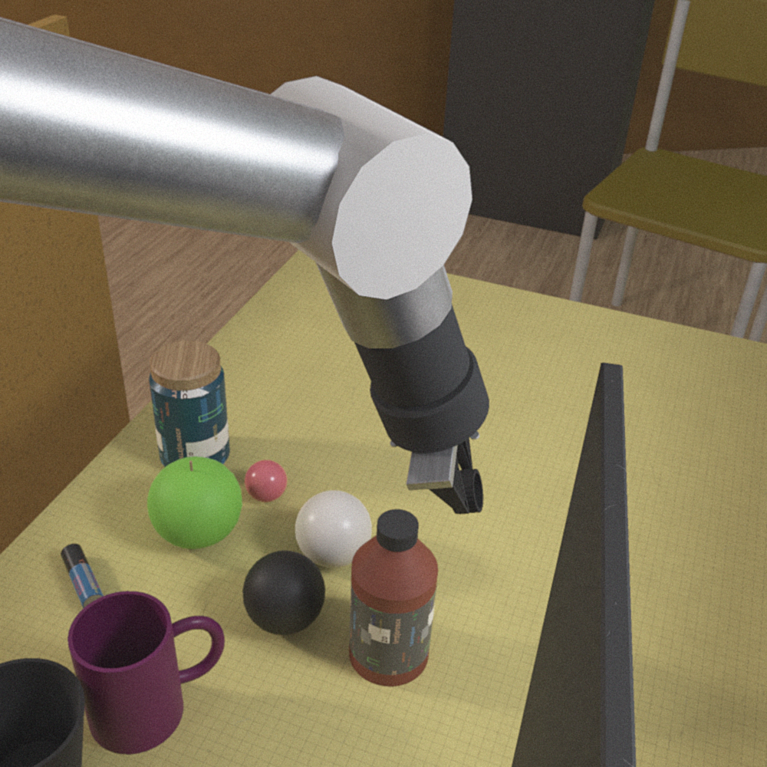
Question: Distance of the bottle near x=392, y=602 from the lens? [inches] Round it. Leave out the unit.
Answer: 26

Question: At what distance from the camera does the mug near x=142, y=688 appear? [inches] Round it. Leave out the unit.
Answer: 25

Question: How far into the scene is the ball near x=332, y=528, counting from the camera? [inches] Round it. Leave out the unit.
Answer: 30

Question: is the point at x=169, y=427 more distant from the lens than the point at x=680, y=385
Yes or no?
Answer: No.

